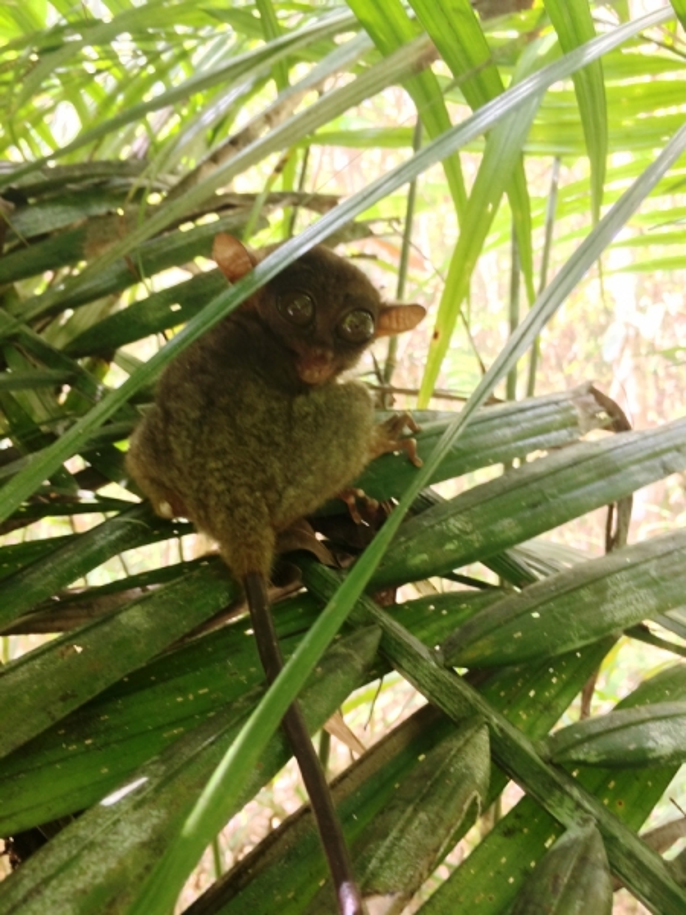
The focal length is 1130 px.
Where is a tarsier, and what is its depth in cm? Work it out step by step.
Location: (273, 441)
Opposite edges: (259, 253), (346, 912)
Apparent size = sqrt((346 - 259)^2 + (912 - 253)^2) = 665 px
Actual size: about 24.0 cm
Distance from the camera = focal length * actual size / apparent size = 1130 * 24.0 / 665 = 40.8 cm
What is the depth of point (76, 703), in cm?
33.9
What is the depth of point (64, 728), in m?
0.340
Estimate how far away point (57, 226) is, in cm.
47.2
